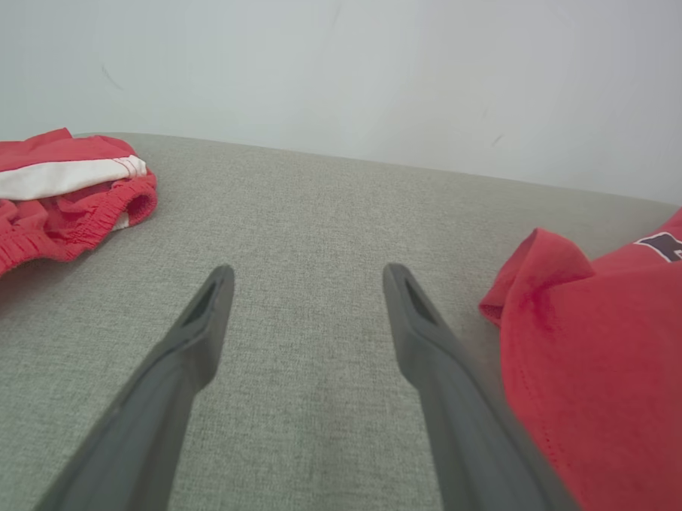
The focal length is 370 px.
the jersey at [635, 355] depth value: 6 inches
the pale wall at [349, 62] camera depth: 20 inches
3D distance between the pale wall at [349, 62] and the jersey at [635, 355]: 19 inches
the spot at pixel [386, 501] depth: 5 inches
